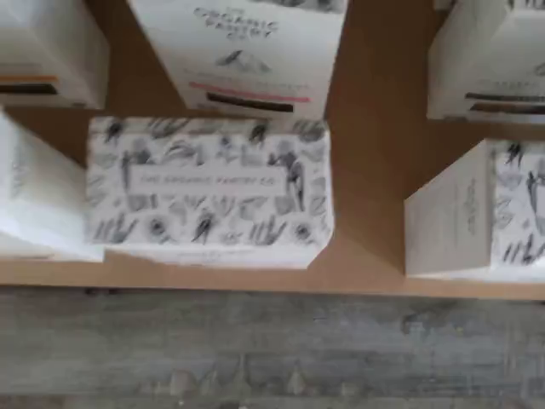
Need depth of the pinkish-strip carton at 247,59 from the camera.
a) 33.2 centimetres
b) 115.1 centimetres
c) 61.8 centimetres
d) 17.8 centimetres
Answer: a)
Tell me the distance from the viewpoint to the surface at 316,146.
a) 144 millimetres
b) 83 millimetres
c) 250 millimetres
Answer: c)
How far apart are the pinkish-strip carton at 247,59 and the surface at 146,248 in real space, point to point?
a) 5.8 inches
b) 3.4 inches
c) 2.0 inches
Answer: a)
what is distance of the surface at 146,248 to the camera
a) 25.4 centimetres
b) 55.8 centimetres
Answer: a)
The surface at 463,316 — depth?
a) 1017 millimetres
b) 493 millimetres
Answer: b)
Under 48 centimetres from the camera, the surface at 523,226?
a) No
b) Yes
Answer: b)
